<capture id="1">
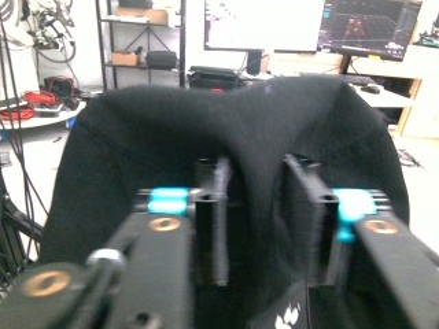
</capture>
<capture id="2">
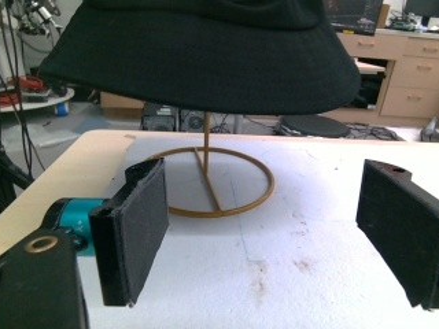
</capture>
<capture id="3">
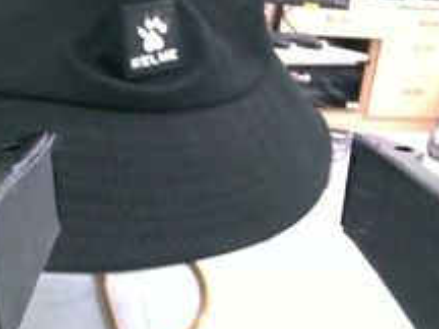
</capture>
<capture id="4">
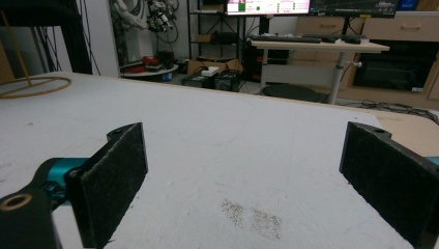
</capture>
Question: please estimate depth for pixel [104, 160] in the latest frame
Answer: about 0.07m

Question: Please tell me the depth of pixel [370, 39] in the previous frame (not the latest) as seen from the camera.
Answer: about 2.93m

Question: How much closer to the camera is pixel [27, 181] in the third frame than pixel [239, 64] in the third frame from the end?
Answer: 0.11m

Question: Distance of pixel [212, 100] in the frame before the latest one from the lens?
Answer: about 0.21m

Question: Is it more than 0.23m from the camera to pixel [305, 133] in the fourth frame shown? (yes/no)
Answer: yes

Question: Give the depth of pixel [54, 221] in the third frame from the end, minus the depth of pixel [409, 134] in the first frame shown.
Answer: -2.60m

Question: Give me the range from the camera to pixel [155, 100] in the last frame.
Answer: about 0.43m

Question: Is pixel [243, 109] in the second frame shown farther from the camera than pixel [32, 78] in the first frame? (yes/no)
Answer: no

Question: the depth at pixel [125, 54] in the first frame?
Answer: about 2.75m

